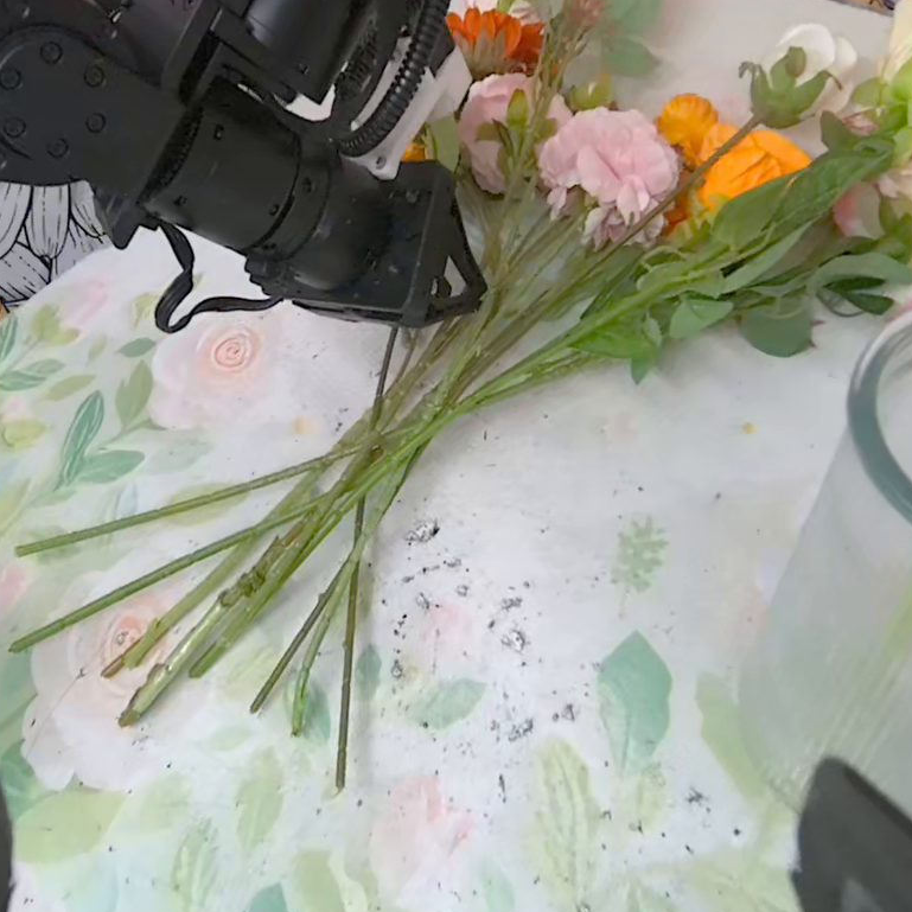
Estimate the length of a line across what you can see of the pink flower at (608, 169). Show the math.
Real size: about 6.6 cm
Edge pixels: (567, 122), (647, 214)
Size in pixels = sqrt((647 - 567)^2 + (214 - 122)^2) = 122 px
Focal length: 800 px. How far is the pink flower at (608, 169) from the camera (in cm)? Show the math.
Distance = focal length * real size / size in pixels = 800 * 6.6 / 122 = 43.3 cm
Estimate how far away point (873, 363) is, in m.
0.179
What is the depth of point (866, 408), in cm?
17.3
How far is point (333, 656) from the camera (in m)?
0.383
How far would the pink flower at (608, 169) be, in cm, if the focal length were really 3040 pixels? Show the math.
Distance = focal length * real size / size in pixels = 3040 * 6.6 / 122 = 164.5 cm
